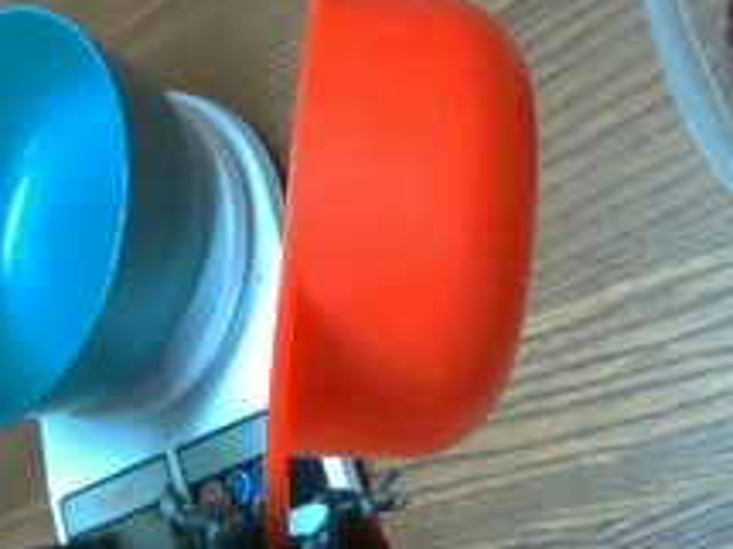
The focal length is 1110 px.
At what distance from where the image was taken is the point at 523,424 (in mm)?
397

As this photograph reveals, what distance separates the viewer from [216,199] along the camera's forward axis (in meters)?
0.436

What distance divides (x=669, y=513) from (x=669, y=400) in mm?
35

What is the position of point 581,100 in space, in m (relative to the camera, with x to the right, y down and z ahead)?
(0.077, -0.063, 0.399)

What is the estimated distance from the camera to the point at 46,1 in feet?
1.918

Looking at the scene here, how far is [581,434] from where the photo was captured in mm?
384

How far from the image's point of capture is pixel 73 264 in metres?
0.481

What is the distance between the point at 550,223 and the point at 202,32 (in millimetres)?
206

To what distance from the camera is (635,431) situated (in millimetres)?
373

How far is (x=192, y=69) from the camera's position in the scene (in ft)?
1.684

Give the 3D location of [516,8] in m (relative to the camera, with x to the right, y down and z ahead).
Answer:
(0.057, -0.102, 0.419)

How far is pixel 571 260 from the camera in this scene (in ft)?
1.293

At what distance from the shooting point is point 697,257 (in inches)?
14.52

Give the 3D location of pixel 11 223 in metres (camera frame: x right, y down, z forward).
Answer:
(-0.161, -0.024, 0.497)

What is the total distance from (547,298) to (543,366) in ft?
0.078
